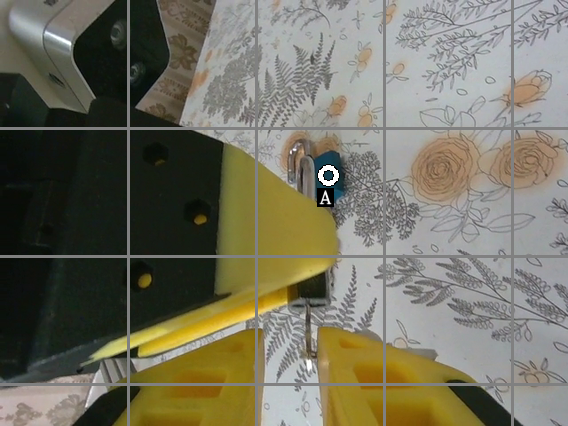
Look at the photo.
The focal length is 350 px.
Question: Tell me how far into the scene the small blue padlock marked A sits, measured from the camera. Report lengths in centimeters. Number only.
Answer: 25.5

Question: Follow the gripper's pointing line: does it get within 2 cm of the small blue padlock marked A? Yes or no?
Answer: no

